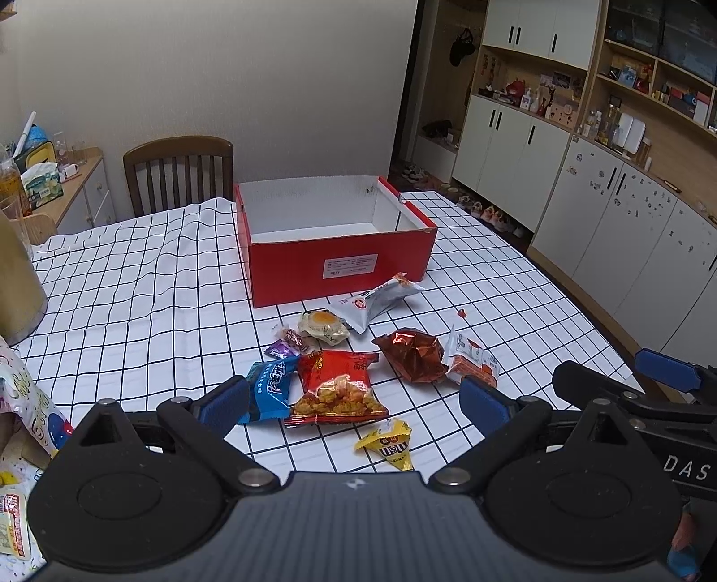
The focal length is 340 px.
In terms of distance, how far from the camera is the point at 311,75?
1098 millimetres

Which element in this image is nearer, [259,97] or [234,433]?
[234,433]

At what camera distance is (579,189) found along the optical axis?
1691 mm

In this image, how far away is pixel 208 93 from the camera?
0.976m

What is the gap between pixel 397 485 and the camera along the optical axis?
2.28 inches

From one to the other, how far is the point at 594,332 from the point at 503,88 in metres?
2.677

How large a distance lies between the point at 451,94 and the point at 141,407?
11.369ft

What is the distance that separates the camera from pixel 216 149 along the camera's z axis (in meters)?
1.041

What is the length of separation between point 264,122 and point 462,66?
97.72 inches

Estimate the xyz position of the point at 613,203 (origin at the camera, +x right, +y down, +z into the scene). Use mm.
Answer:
(1540, -572, 1495)

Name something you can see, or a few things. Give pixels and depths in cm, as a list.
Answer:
- silver packet (381, 302): 47.0 cm
- checked tablecloth (135, 291): 44.6 cm
- small yellow packet (390, 443): 30.3 cm
- red box (341, 264): 45.9 cm

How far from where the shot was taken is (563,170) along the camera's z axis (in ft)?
5.773

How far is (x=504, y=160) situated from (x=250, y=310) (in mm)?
2396

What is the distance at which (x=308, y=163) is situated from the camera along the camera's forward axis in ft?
4.446

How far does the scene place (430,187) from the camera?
278.8 centimetres

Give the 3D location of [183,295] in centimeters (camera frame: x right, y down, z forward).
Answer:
(-25.4, -0.5, 45.4)

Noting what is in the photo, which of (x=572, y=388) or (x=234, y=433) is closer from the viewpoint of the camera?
(x=572, y=388)

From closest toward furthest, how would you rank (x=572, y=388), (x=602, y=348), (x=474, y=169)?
(x=572, y=388), (x=602, y=348), (x=474, y=169)
